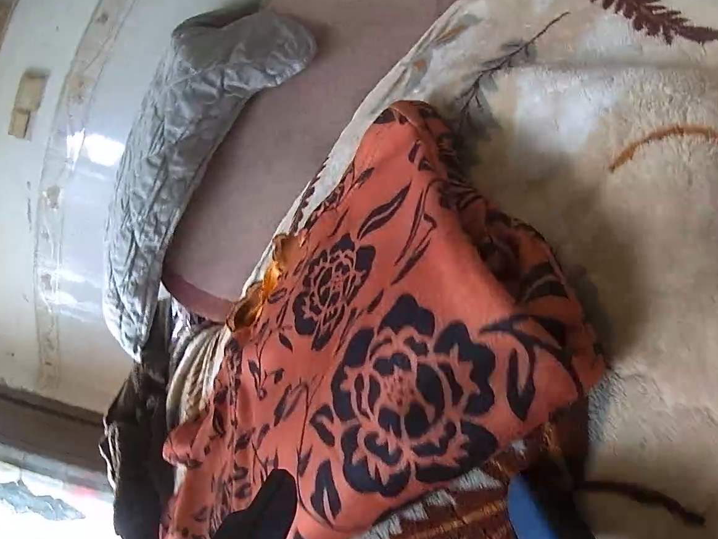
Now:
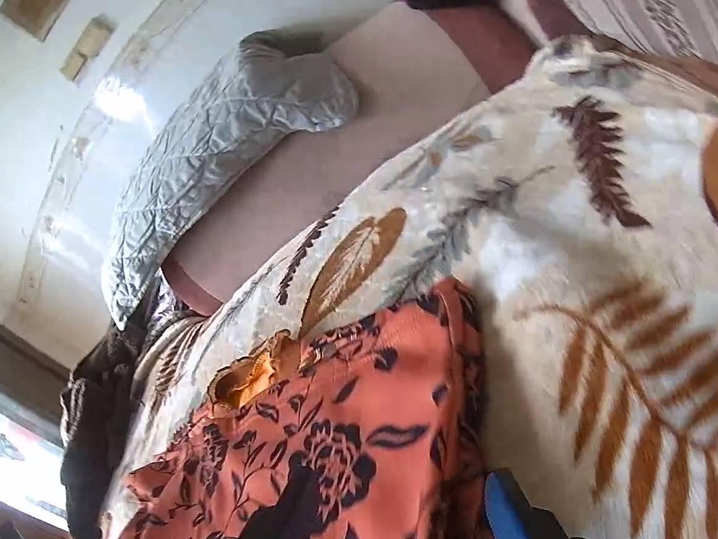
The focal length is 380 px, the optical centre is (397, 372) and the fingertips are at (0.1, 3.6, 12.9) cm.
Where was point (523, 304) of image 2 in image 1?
[618, 140]
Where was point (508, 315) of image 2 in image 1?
[599, 166]
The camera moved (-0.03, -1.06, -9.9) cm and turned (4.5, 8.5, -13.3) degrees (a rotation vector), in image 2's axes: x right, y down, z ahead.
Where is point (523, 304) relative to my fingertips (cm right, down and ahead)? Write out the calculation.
Match in image 1: (618, 140)
Lens distortion: too large to triangulate
Depth ≈ 20.3 cm
Right of the camera ≈ 7.1 cm
Down from the camera ≈ -3.9 cm
Offset = (right, down, depth) - fingertips = (7.1, -3.9, 20.3) - (0.1, 3.6, 12.9) = (7.0, -7.5, 7.4) cm
Would closing now pinch that exact spot? no
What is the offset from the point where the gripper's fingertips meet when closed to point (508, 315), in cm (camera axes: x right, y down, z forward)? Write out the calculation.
Match in image 1: (599, 166)
Lens distortion: too large to triangulate
Depth ≈ 21.3 cm
Right of the camera ≈ 6.5 cm
Down from the camera ≈ -3.4 cm
Offset = (right, down, depth) - fingertips = (6.5, -3.4, 21.3) - (0.1, 3.6, 12.9) = (6.4, -7.0, 8.4) cm
Would closing now pinch that exact spot? no
